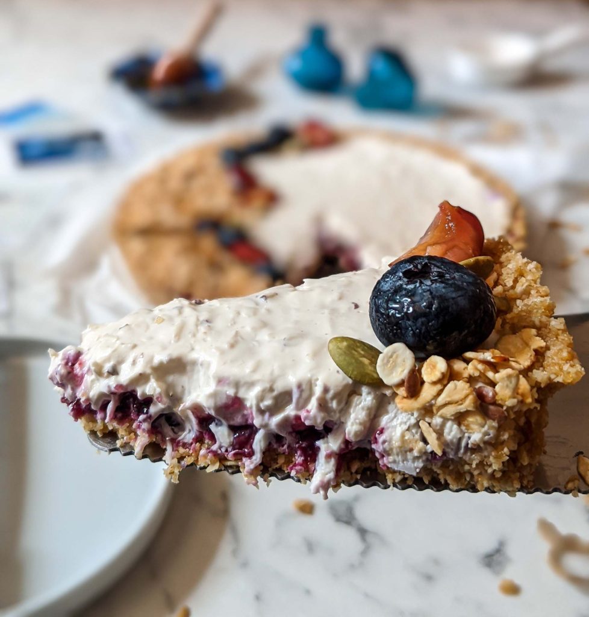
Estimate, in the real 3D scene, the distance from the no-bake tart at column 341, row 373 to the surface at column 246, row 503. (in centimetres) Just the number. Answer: 5.8
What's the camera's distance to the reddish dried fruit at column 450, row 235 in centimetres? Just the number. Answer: 18.0
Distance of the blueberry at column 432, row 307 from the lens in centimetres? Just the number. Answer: 16.2
